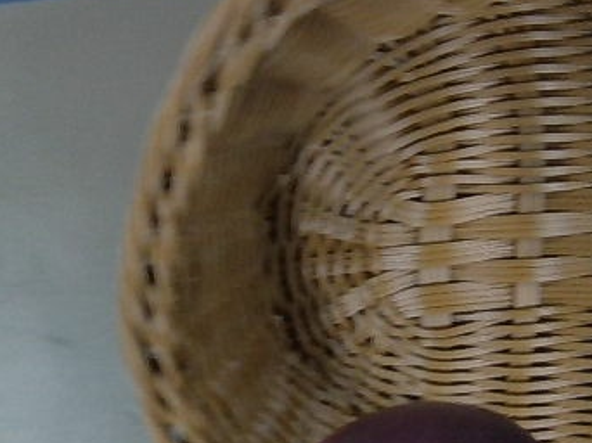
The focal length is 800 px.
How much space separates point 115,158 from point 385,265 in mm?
101

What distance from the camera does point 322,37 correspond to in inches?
9.49

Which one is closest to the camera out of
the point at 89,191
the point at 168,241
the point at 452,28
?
the point at 168,241

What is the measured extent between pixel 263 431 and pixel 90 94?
12.9 cm

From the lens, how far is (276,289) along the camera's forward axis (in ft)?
0.934

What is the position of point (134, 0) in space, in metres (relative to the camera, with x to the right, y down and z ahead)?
(-0.053, -0.073, 0.279)

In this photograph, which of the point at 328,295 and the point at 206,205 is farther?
the point at 328,295

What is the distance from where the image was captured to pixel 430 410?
160mm

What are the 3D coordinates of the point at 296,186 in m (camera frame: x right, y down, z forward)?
(0.000, -0.012, 0.281)

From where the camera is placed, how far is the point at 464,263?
0.922 feet

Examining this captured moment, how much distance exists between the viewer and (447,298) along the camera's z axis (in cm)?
28.2

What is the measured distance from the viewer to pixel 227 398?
0.814 feet

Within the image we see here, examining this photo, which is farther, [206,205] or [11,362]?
[11,362]

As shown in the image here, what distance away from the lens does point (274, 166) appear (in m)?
0.276

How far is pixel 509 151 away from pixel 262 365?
0.113m

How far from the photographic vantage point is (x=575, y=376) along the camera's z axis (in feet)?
0.935

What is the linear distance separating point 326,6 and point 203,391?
0.116m

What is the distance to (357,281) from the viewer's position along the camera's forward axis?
11.15 inches

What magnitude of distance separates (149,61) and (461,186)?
11.5cm

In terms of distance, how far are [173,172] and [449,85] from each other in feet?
0.337

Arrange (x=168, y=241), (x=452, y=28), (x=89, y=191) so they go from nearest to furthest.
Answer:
(x=168, y=241)
(x=452, y=28)
(x=89, y=191)

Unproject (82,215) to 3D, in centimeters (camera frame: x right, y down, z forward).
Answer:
(-7.5, -0.2, 29.2)

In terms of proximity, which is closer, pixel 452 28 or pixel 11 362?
pixel 452 28
